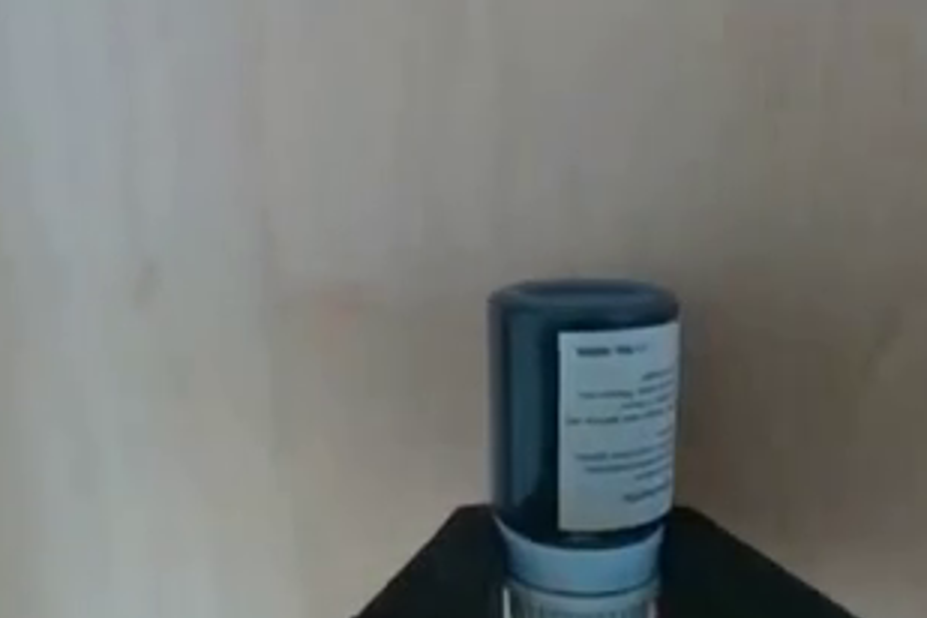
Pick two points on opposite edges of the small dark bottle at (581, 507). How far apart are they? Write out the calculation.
Actual size ≈ 1.6 cm
Edges: (493, 507), (667, 507)
Apparent size = 667 − 493 = 174 px
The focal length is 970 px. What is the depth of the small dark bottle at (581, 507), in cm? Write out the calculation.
Depth = focal length × actual size / apparent size = 970 × 1.6 / 174 = 8.9 cm
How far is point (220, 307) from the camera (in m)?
0.11
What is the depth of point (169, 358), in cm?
11.8
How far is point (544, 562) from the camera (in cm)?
8.8
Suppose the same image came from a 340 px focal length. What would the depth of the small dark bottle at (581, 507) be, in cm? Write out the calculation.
Depth = focal length × actual size / apparent size = 340 × 1.6 / 174 = 3.1 cm
